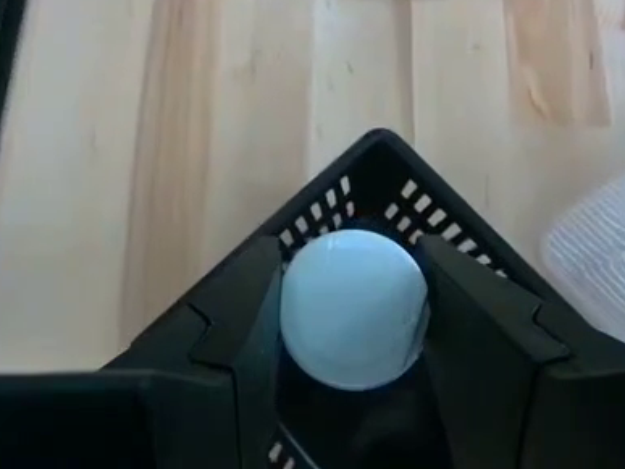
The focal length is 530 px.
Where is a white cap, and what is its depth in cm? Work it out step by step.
Position in the image: (352, 299)
Endpoints: (353, 230), (353, 388)
Size in the image = 388 - 230 = 158 px
Actual size ≈ 2.6 cm
Distance from the camera = focal length · actual size / size in the image = 530 · 2.6 / 158 = 8.7 cm
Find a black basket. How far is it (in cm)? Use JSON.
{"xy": [378, 193], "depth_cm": 19.9}
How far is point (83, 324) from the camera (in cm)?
21.4
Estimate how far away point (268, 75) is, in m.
0.24
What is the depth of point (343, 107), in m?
0.24
